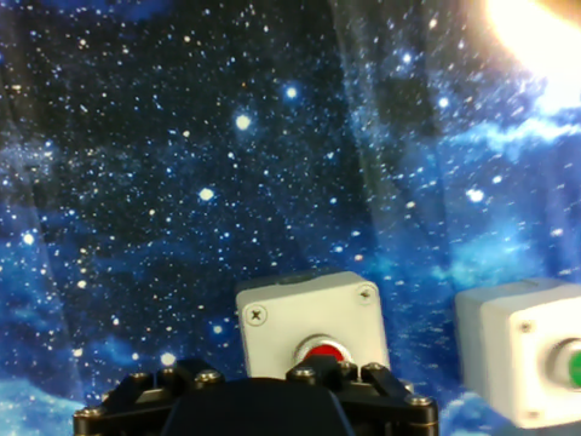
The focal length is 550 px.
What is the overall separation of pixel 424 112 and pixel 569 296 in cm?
14.8

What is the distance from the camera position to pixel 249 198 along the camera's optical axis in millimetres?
367

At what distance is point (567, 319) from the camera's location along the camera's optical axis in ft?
1.071

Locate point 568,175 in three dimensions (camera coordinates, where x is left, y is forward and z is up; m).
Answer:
(-0.197, 0.403, 0.030)

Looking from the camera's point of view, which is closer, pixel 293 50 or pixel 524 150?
pixel 293 50

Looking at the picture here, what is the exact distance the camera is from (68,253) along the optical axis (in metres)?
0.350

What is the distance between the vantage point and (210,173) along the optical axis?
362mm

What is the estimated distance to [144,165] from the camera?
0.355 metres

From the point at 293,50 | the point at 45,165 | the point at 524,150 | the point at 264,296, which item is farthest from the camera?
the point at 524,150

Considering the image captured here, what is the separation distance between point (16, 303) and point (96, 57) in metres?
0.167

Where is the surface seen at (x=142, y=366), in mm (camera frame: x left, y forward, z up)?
(99, 361, -99)

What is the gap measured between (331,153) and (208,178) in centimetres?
8.5

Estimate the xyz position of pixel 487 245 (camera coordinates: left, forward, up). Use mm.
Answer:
(-138, 395, -19)

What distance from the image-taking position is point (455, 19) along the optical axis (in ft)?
1.262

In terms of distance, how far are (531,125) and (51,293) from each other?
0.348m

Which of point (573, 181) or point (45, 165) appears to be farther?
point (573, 181)

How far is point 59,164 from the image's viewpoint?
0.347 m

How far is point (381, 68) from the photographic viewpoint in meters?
0.378

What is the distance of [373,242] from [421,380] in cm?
10.5

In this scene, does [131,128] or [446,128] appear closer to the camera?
[131,128]

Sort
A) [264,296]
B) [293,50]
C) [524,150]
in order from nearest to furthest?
[264,296] < [293,50] < [524,150]

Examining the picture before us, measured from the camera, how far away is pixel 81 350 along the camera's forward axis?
0.354 metres

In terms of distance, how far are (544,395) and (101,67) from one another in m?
0.336
